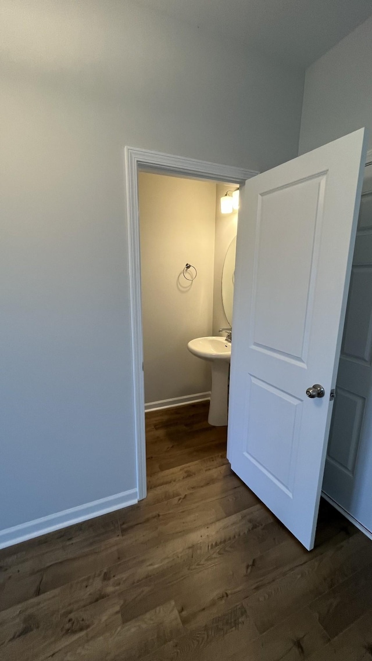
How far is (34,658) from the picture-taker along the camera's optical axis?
1024 mm

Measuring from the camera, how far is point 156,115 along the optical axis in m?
1.34

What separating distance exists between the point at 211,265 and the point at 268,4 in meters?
1.78

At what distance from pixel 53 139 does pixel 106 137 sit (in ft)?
0.77

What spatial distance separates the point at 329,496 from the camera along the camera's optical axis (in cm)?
173

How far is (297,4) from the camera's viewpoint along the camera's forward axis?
48.6 inches

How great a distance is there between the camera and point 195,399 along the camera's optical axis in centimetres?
306

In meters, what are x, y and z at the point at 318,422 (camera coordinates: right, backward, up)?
(0.62, -1.26, -0.43)

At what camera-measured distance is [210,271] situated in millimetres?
2830

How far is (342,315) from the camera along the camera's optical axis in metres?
1.14

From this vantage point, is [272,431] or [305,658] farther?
[272,431]

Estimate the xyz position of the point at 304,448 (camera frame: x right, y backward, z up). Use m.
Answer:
(0.59, -1.35, -0.59)

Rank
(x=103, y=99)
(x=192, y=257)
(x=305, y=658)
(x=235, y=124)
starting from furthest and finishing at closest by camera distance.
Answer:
(x=192, y=257), (x=235, y=124), (x=103, y=99), (x=305, y=658)

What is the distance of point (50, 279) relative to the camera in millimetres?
1286

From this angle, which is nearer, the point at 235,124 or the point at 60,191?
the point at 60,191

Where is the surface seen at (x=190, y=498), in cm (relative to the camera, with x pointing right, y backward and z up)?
(3, -175, -109)

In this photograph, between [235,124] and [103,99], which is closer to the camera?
[103,99]

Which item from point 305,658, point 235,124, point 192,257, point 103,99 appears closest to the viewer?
point 305,658

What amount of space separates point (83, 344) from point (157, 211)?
5.38 feet

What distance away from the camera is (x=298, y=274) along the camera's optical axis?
1307mm

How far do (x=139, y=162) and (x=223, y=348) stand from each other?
1.66 m

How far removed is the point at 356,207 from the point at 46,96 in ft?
4.50

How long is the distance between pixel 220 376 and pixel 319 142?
71.7 inches
